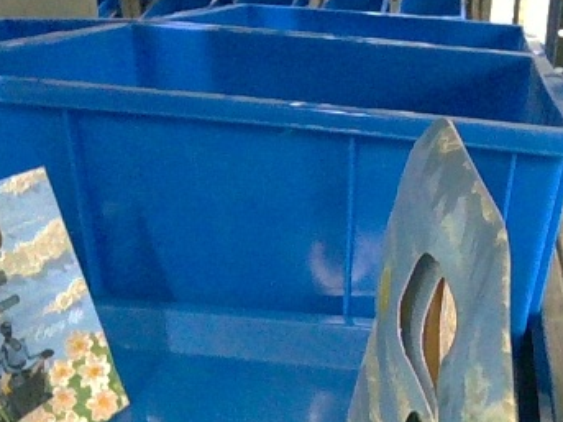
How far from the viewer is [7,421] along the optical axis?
14.13 inches

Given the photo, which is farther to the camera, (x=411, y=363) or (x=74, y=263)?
(x=74, y=263)

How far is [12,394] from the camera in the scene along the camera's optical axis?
363 mm

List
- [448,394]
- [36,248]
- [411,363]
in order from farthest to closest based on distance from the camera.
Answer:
[36,248], [411,363], [448,394]

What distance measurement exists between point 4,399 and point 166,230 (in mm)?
156

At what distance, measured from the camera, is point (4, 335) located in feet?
1.18

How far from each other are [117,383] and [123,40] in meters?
0.48

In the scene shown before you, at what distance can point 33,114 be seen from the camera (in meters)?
0.46

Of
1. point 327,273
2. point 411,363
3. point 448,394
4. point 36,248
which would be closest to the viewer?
point 448,394

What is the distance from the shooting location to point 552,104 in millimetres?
449

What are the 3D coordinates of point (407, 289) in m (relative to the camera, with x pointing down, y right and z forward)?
(0.015, 0.024, 0.122)

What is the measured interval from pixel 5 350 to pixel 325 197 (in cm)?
20.1

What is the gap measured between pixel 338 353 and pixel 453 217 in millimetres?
359

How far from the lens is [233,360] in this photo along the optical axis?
0.46 metres

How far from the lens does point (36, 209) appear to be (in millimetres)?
379

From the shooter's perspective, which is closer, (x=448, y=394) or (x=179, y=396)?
(x=448, y=394)

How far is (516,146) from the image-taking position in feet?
1.24

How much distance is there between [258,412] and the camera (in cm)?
40.9

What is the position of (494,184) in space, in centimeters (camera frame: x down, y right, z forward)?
(-1.6, 13.1, 39.3)

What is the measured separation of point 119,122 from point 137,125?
1.2cm

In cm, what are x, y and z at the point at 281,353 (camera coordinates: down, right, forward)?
(10.0, 0.1, 45.7)

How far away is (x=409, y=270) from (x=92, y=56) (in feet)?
2.21

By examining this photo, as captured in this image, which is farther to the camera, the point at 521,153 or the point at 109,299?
the point at 109,299
